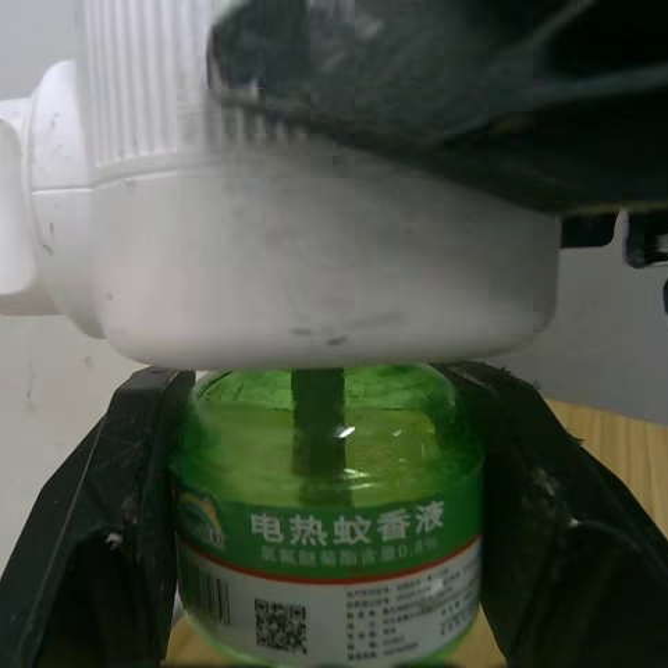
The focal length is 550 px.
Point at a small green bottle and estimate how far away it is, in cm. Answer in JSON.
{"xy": [329, 528], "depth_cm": 5.8}
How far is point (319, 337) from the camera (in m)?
0.05
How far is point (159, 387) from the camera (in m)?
0.07
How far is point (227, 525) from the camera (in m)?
0.06
